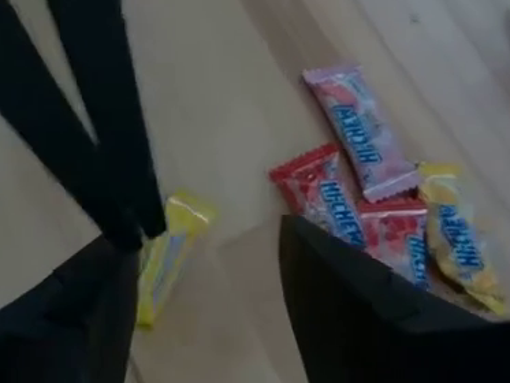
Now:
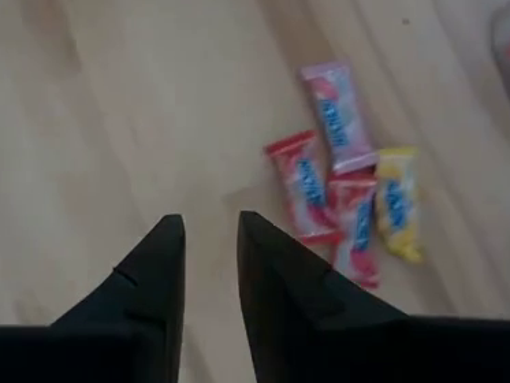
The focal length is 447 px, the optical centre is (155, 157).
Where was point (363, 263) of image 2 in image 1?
hidden
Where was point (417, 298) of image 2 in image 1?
hidden
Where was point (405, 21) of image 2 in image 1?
[414, 18]
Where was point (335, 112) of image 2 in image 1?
[357, 120]
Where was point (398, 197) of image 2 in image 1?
[460, 227]
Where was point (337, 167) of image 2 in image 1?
[368, 193]
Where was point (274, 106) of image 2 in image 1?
[274, 118]
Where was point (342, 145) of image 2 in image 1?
[373, 162]
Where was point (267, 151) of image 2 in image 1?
[273, 176]
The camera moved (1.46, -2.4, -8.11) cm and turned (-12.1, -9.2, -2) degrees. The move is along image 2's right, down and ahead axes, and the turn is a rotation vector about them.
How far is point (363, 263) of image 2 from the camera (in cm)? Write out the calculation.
In image 1: hidden, so can't triangulate
Estimated depth ~ 23.4 cm
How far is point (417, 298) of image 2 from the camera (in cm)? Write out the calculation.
In image 1: hidden, so can't triangulate
Estimated depth ~ 23.9 cm
